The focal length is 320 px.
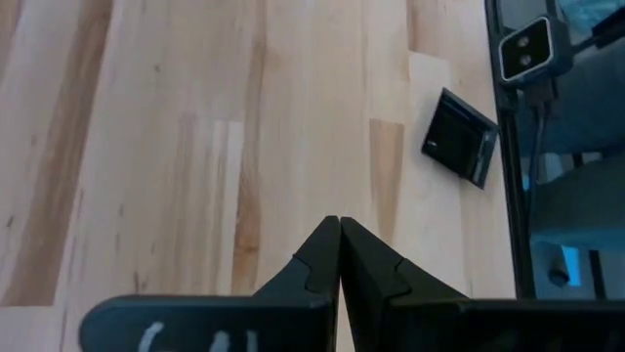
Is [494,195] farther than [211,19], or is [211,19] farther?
[494,195]

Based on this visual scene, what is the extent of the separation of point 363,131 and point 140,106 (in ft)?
0.507

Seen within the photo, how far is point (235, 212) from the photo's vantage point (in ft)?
0.660

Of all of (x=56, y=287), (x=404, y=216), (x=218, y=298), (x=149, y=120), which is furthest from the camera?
(x=404, y=216)

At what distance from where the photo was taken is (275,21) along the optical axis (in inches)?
9.37

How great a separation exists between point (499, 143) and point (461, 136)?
0.168 feet

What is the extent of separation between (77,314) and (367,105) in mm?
227

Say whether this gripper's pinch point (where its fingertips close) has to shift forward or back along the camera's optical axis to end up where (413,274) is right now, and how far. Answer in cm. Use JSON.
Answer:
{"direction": "back", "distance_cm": 4.3}

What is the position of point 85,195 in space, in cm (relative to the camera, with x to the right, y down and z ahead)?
(-12.9, 0.9, 17.6)

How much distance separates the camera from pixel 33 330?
0.157 m

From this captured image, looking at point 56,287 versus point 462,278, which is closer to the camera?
point 56,287

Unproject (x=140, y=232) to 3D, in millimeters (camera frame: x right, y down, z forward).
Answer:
(-101, 31, 181)

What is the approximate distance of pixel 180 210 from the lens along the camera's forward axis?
19.1cm

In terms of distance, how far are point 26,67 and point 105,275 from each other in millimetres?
126

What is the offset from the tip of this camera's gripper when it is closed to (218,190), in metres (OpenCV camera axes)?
(-0.071, -0.012, 0.091)

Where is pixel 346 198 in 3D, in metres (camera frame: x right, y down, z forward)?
(0.023, 0.015, 0.228)

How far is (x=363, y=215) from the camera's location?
230 millimetres

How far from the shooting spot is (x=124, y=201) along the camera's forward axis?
18.2cm

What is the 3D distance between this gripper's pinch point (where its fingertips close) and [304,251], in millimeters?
34

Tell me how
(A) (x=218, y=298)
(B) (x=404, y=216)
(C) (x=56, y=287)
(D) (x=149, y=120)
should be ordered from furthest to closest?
(B) (x=404, y=216) → (D) (x=149, y=120) → (C) (x=56, y=287) → (A) (x=218, y=298)

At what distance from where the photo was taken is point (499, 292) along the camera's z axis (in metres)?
0.256

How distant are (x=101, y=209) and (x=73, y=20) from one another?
118mm

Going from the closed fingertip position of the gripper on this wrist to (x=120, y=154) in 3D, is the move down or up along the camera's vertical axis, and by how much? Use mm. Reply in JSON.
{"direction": "up", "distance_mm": 33}

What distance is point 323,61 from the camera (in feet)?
0.805

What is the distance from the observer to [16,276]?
159mm

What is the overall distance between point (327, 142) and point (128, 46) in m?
0.144
